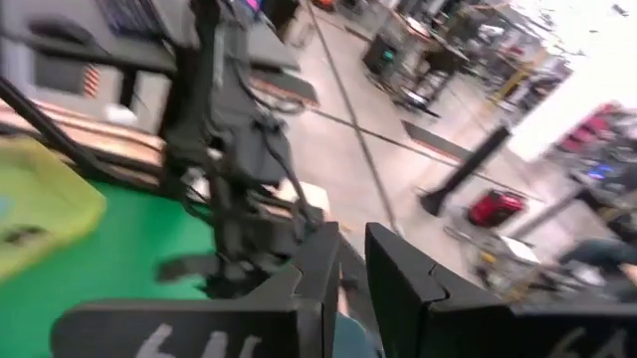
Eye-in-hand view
Distance from camera to the surface at <534, 98>: does it exceed 9 m? Answer in JSON.
Answer: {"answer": false}
how far is the surface at <534, 98> from the surface at <11, 174> in real life
Use meters. A rough figure will do. Answer in JSON.
Answer: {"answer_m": 5.7}
depth from camera for the surface at <11, 174>
Use meters. A rough figure will do. Answer in JSON.
Answer: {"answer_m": 0.5}
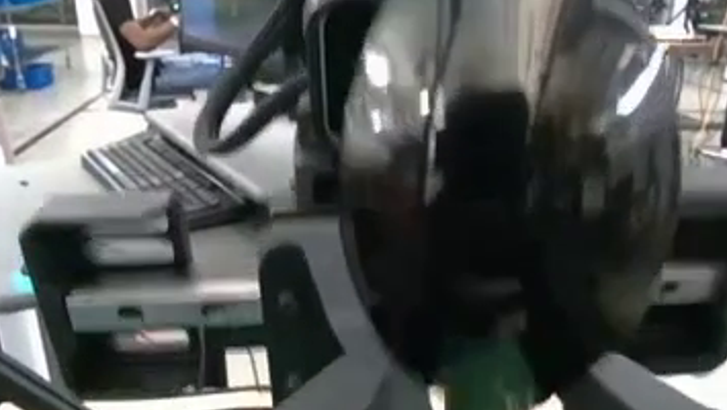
Distance from camera to the surface at <512, 101>: does it exceed 0.2 m? Answer in JSON.
Answer: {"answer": false}
how far is the surface at <211, 35> from the surface at <613, 179> in real life
Use meters. A rough figure will do. Answer in JSON.
Answer: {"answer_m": 1.4}
depth from camera for the surface at <211, 35>
Use meters. A rough figure will do. Answer in JSON.
Answer: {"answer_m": 1.4}
